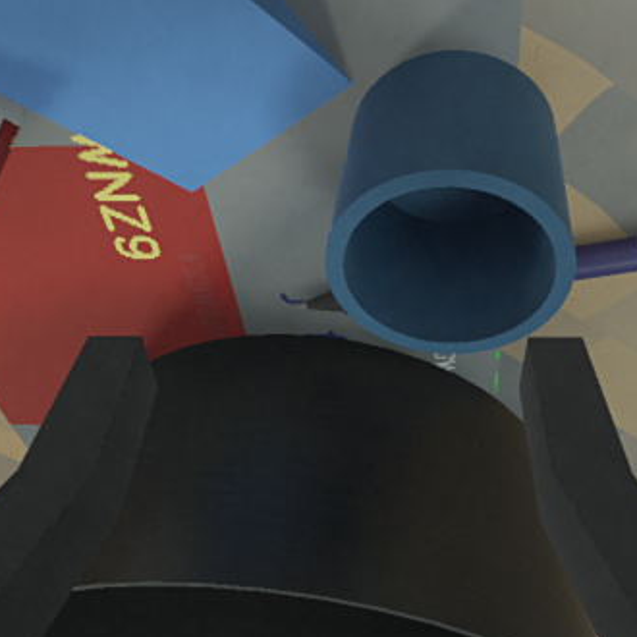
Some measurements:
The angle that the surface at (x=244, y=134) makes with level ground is 22 deg.
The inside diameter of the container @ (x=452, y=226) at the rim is 51 mm.
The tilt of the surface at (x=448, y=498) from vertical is 7 deg.
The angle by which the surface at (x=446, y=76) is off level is 90 deg.
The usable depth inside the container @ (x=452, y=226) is 49 mm.
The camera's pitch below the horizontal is 42 deg.
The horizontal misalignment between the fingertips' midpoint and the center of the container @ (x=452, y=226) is 30 mm.
